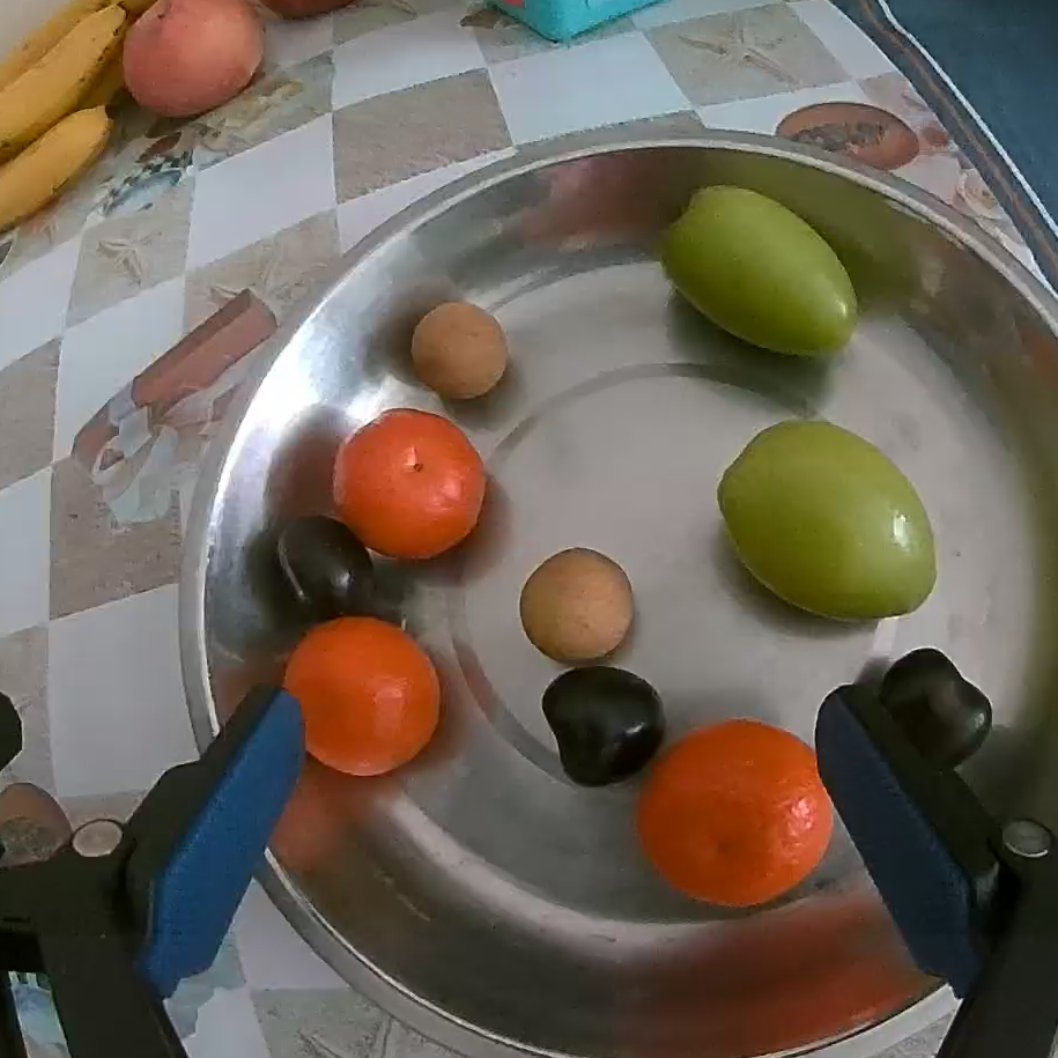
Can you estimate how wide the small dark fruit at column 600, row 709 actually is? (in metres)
0.024 m or so.
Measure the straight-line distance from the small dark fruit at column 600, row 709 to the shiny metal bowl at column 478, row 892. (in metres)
My estimate is 0.056 m.
